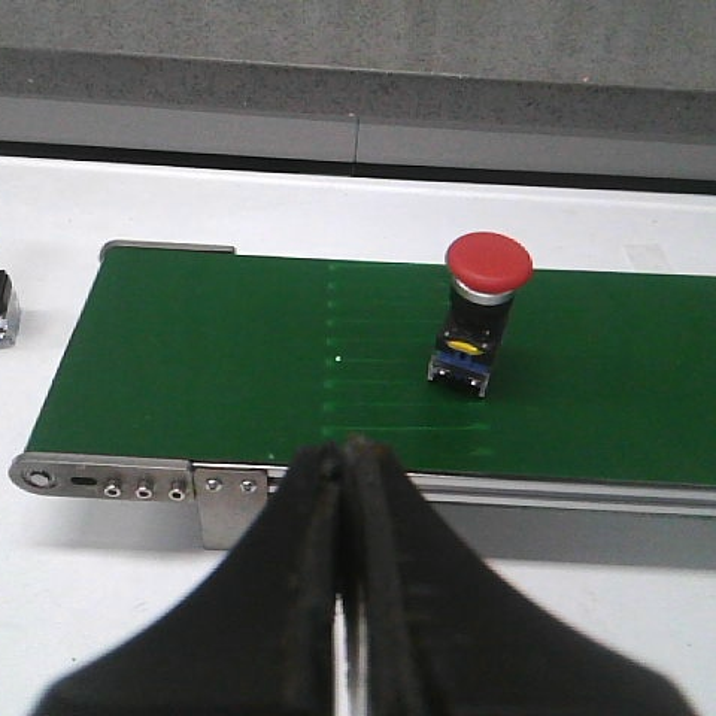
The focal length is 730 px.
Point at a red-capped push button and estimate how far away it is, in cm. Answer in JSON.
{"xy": [490, 261], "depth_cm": 32.4}
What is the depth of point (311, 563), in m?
0.082
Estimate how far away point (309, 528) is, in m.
0.089
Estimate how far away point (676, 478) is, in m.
0.334
